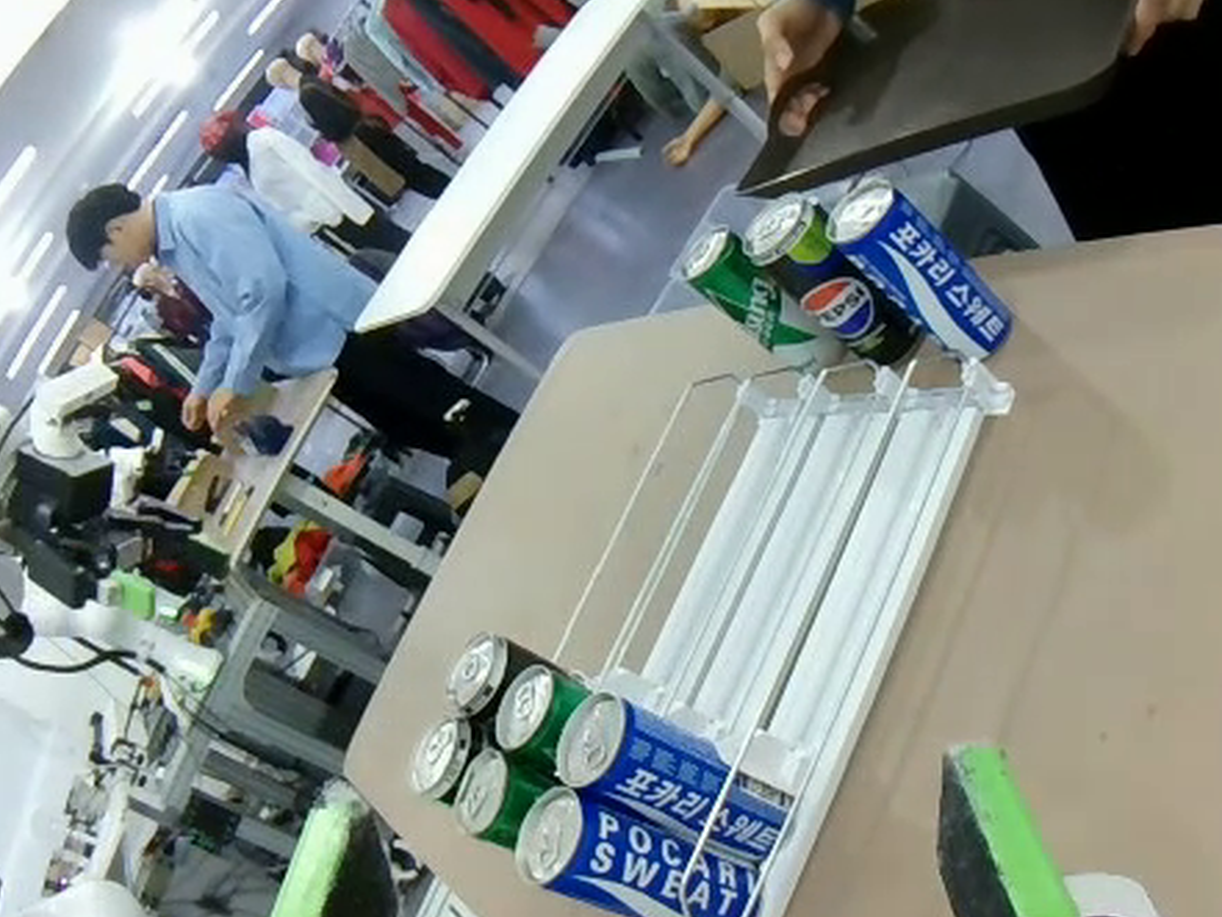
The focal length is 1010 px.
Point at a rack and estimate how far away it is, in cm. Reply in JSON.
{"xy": [760, 630], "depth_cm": 65.8}
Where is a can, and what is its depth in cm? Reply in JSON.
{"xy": [882, 228], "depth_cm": 57.9}
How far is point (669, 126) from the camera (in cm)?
410.9
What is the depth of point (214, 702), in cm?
226.3
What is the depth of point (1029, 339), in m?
0.620
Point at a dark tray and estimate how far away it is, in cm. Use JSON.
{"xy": [1004, 42], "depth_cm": 69.4}
